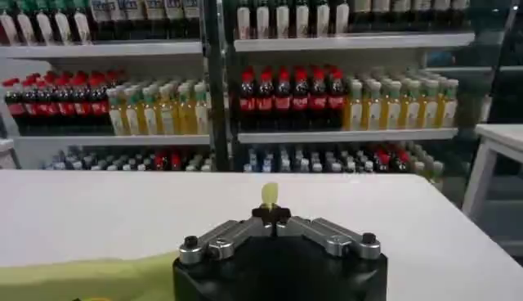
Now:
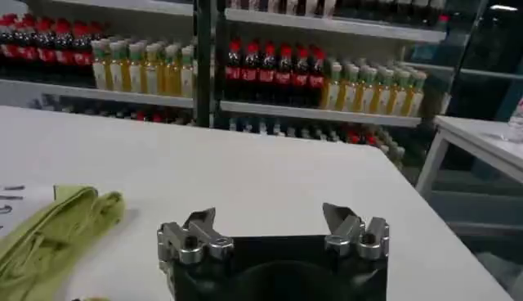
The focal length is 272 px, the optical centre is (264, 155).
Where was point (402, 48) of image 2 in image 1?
[425, 55]
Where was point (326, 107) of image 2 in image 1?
[350, 128]
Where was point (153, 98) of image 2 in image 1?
[169, 139]
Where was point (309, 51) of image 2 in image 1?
[325, 72]
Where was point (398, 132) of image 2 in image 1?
[432, 143]
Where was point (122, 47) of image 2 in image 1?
[136, 92]
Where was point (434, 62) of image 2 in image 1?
[465, 65]
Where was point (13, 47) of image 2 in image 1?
[36, 104]
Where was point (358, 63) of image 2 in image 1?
[379, 77]
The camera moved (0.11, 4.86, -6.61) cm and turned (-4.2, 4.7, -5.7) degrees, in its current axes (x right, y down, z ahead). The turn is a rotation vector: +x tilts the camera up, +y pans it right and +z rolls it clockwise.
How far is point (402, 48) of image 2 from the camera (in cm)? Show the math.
Same point in image 1: (425, 55)
Lens distortion: small
Corrected for the turn = (425, 55) rotated by (4.2, -4.7, 5.7) degrees = (410, 52)
Disparity in x = 410 - 402 = 8 px, too small to triangulate
Depth ≈ 140.6 cm
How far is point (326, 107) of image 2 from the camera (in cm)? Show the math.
Same point in image 1: (350, 128)
Lens distortion: small
Corrected for the turn = (350, 128) rotated by (4.2, -4.7, 5.7) degrees = (330, 116)
Disparity in y = 116 - 107 = 9 px, too small to triangulate
Depth ≈ 118.8 cm
